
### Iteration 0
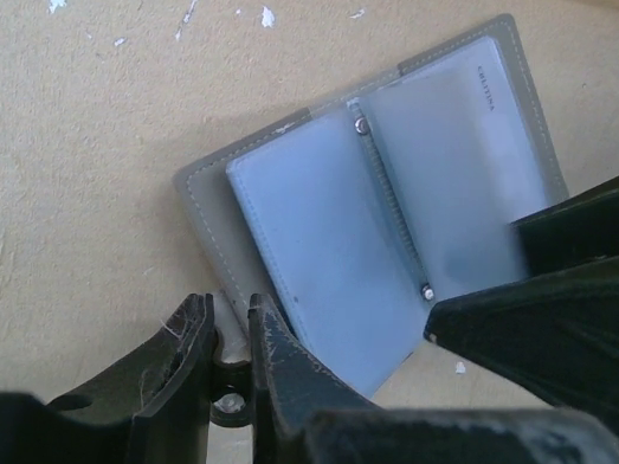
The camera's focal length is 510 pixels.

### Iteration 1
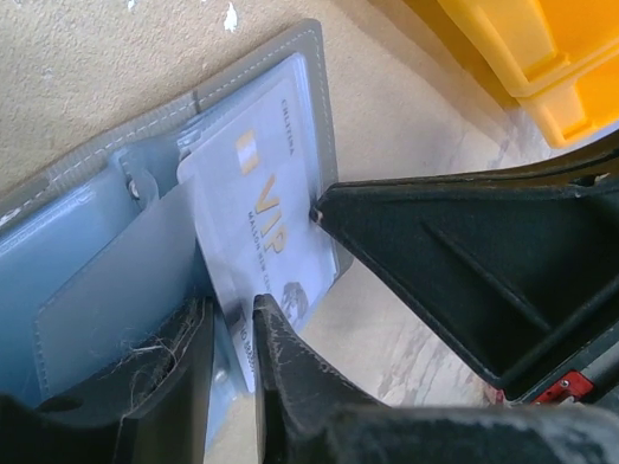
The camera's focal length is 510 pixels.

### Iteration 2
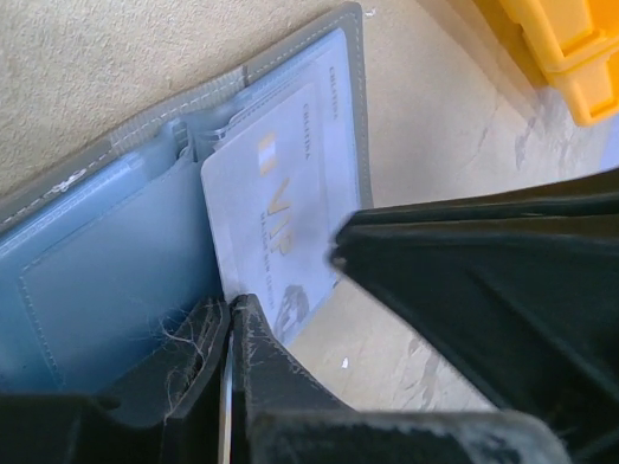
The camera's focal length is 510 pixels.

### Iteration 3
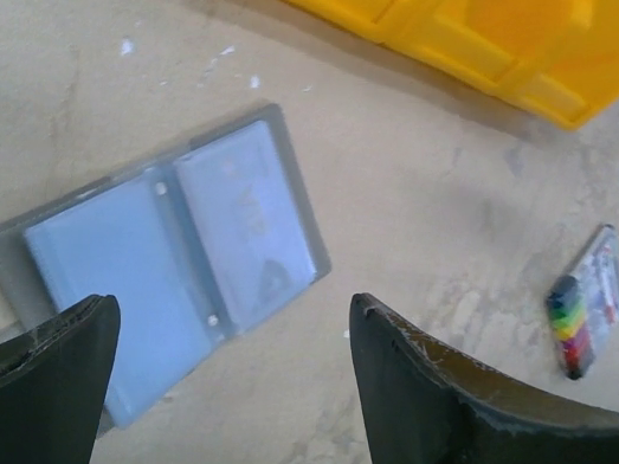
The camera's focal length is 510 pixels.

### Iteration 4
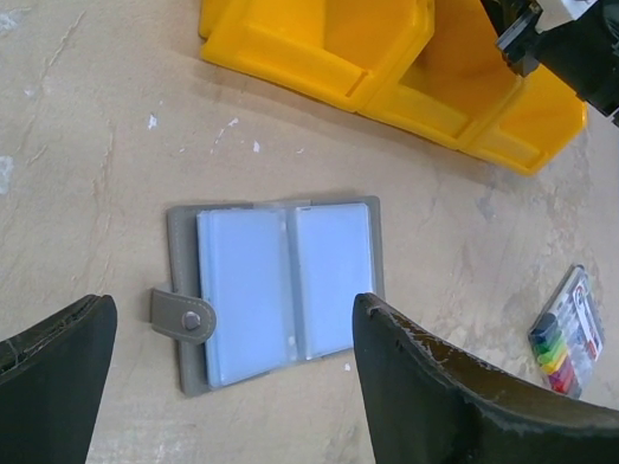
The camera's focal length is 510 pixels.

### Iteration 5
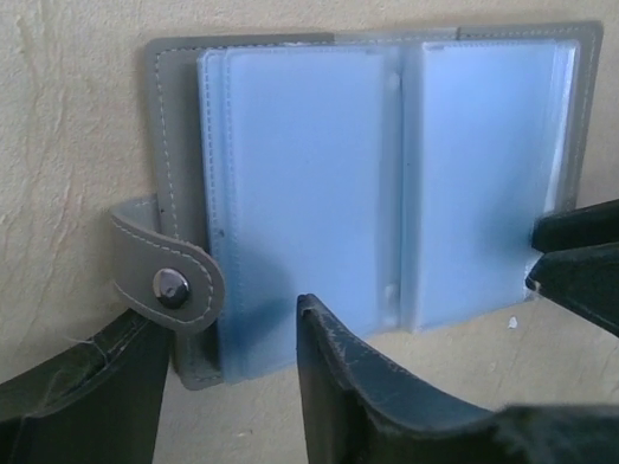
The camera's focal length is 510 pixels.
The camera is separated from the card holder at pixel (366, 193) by 16.2 cm.
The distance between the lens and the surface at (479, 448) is 3.8 cm.
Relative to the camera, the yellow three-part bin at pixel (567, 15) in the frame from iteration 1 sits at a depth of 25.3 cm.
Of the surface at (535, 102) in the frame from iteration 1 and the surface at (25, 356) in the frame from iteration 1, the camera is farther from the surface at (535, 102) in the frame from iteration 1.
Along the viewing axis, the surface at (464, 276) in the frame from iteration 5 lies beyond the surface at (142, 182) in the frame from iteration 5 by 4.7 cm.
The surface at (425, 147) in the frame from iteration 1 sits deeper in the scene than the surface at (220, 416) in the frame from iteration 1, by 10.1 cm.
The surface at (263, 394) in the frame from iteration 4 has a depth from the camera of 31.0 cm.
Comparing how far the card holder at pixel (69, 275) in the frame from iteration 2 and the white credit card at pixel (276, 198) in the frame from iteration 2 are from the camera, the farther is the white credit card.
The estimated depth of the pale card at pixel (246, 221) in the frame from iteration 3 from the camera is 25.5 cm.
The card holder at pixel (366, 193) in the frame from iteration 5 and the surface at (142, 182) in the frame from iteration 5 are 6.8 cm apart.
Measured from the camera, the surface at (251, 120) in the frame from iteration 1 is 14.2 cm away.
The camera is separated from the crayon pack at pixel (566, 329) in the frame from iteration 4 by 56.5 cm.
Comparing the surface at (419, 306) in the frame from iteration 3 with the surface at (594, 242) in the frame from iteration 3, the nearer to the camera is the surface at (419, 306) in the frame from iteration 3.
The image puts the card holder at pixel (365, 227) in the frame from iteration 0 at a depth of 18.6 cm.
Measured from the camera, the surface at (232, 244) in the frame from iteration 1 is 14.3 cm away.
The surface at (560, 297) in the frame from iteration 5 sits 17.0 cm from the camera.
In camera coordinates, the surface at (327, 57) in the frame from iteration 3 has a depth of 29.8 cm.
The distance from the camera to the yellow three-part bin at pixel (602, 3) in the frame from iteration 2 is 26.8 cm.
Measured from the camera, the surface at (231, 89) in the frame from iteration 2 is 13.8 cm away.
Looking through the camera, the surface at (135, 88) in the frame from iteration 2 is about 11.7 cm away.
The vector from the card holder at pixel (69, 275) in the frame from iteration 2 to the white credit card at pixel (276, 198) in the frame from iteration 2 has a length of 6.6 cm.
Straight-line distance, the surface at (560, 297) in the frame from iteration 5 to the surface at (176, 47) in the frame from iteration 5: 14.0 cm.
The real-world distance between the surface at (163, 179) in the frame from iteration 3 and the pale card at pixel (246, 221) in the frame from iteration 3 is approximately 5.0 cm.
